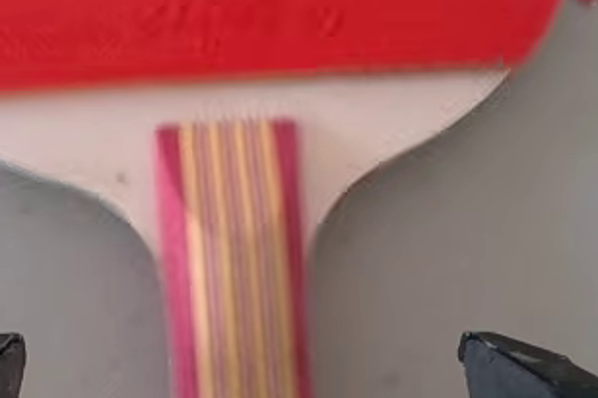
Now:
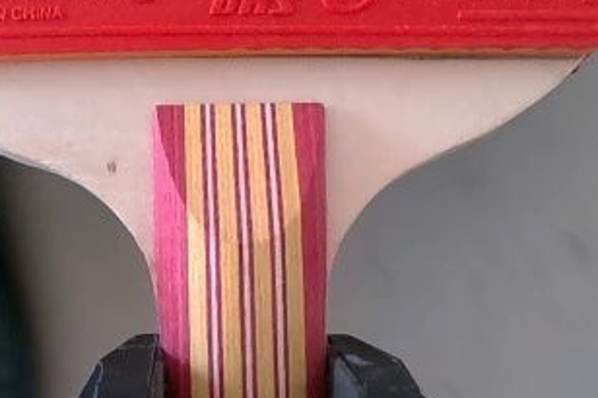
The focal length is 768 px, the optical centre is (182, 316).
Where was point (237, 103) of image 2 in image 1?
moved
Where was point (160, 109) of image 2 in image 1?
moved
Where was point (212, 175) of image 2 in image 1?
moved
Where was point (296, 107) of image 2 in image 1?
moved
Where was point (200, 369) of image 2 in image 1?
moved
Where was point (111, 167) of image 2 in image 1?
moved
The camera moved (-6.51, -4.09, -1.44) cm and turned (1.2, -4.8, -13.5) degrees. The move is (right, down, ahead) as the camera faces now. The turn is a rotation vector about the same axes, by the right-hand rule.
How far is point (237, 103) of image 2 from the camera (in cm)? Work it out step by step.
Same point in image 1: it moved, so can't triangulate
Depth by eye ≈ 10.8 cm
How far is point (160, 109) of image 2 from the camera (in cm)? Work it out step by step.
Same point in image 1: it moved, so can't triangulate
Depth by eye ≈ 10.9 cm
